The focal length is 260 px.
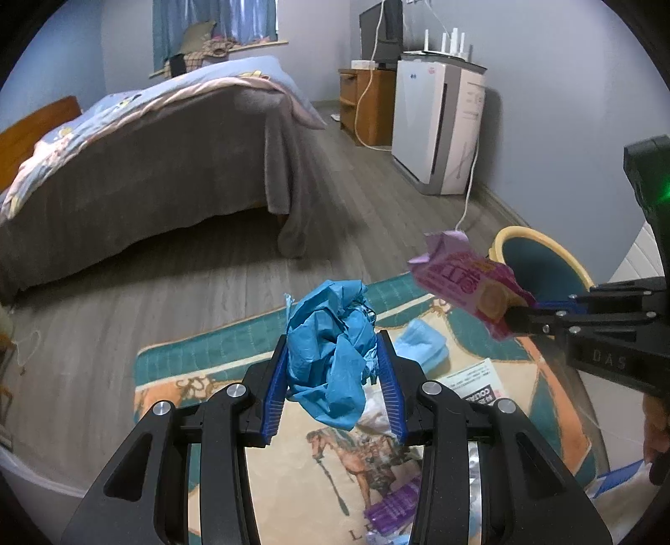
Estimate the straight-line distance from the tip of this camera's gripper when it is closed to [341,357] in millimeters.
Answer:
36

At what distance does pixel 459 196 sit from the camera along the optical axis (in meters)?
1.009

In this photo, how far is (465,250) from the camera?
12.7 centimetres

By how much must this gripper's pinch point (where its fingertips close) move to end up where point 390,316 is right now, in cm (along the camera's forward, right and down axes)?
(17.8, 6.6, 1.4)

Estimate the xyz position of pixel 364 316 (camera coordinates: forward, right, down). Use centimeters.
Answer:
(12.0, 1.3, 1.8)

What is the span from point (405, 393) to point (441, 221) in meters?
0.911

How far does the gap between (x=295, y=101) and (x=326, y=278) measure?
0.479m

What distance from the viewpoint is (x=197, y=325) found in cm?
57.0

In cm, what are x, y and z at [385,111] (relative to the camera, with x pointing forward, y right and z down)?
(127.8, 29.2, -97.3)

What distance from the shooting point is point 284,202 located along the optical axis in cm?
62.1

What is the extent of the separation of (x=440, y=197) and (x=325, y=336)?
3.472 feet

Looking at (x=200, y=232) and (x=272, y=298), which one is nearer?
(x=272, y=298)

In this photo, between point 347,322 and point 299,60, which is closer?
point 347,322

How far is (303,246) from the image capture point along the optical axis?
74.3cm

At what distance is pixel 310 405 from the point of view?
0.284 feet

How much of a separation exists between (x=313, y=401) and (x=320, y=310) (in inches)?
1.49

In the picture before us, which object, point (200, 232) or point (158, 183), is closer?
point (158, 183)

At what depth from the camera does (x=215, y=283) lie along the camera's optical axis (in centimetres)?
66.7

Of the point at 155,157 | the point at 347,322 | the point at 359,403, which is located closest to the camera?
the point at 359,403

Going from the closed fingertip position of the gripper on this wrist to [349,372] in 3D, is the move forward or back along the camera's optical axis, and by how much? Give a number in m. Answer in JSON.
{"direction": "back", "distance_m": 0.039}

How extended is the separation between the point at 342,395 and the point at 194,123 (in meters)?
0.667

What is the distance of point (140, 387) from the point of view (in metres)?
0.231

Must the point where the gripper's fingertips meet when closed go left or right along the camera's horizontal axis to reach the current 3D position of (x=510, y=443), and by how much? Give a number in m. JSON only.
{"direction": "right", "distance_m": 0.044}

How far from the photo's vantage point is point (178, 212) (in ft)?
1.981

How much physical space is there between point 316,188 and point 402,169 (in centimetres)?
55.8

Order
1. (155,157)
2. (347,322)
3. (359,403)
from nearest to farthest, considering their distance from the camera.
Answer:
(359,403) → (347,322) → (155,157)

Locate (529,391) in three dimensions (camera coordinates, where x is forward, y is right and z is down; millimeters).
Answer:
(223, 232, 138)
